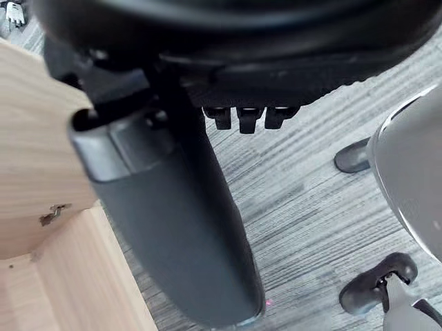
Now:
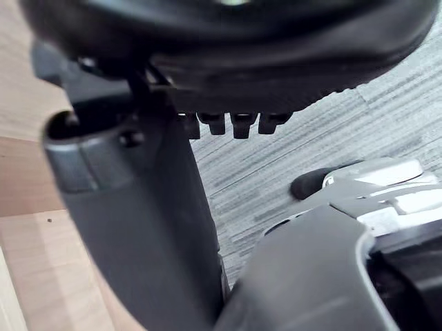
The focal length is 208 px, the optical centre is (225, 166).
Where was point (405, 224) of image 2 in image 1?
out of view
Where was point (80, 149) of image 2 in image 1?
moved
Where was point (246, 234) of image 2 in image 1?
hidden
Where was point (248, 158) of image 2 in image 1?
hidden
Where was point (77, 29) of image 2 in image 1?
on the gripper
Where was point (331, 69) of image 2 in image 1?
on the gripper
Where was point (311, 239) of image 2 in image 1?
out of view
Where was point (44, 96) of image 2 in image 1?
out of view
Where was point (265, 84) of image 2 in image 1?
on the gripper
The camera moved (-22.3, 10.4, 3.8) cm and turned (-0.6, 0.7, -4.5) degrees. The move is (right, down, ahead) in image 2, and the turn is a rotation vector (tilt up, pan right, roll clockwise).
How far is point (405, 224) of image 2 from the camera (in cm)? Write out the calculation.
Match in image 1: out of view, so can't triangulate
Depth by eye ≈ 7.9 cm
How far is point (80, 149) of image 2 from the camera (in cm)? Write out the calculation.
Match in image 1: it moved, so can't triangulate
Depth by eye ≈ 4.3 cm
